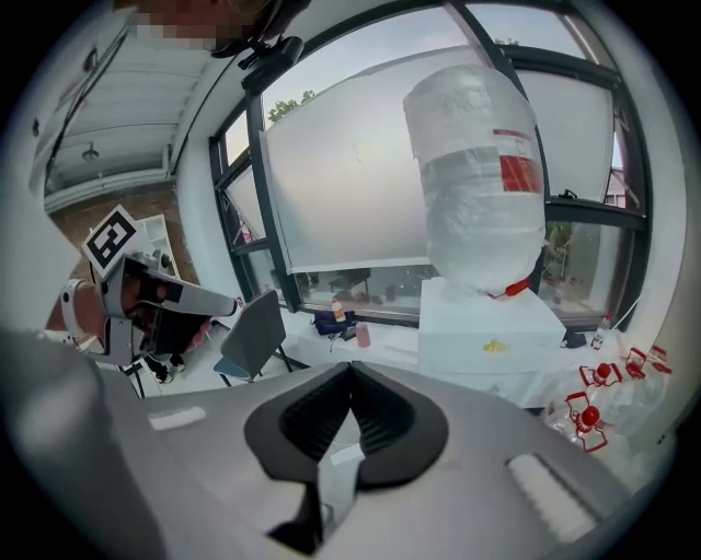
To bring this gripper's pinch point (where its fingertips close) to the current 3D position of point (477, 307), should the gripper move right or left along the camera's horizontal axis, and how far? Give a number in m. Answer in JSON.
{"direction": "right", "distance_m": 0.268}

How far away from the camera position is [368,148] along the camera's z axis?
0.75 meters

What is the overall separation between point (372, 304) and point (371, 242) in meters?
0.46

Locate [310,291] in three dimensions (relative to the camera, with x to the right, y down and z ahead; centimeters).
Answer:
(-33.5, 7.5, 142.6)

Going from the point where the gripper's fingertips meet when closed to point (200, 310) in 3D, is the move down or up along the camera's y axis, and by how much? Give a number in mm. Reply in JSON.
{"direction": "up", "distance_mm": 25}

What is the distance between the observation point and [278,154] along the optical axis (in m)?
1.02

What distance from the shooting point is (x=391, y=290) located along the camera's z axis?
1.06m

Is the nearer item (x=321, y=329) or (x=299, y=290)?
(x=321, y=329)

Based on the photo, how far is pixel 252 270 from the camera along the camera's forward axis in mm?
1873

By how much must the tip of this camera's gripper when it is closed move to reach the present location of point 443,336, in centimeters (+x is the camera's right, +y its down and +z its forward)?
(17.4, 4.2, 15.4)

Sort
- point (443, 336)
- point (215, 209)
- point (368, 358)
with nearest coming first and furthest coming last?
point (443, 336) < point (368, 358) < point (215, 209)

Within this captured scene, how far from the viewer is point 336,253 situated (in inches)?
43.54

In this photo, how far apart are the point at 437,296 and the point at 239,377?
3.268 feet

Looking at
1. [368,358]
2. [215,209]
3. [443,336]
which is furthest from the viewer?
[215,209]

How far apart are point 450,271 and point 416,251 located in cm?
57.5

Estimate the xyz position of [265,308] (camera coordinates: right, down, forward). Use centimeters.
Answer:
(-42.3, 13.3, 78.2)

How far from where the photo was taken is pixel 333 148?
2.738ft

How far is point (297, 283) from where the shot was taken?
145.5cm

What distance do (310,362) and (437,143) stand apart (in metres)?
1.33

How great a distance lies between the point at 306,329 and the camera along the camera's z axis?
1.16m

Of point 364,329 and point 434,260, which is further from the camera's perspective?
point 364,329

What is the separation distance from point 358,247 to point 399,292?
0.39m

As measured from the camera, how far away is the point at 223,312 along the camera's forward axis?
0.506 feet

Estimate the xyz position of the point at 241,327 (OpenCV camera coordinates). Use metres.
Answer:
(-0.458, 0.191, 0.620)

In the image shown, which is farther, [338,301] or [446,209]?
[338,301]

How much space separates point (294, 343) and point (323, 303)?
0.42 metres

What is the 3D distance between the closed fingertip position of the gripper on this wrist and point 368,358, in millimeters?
808
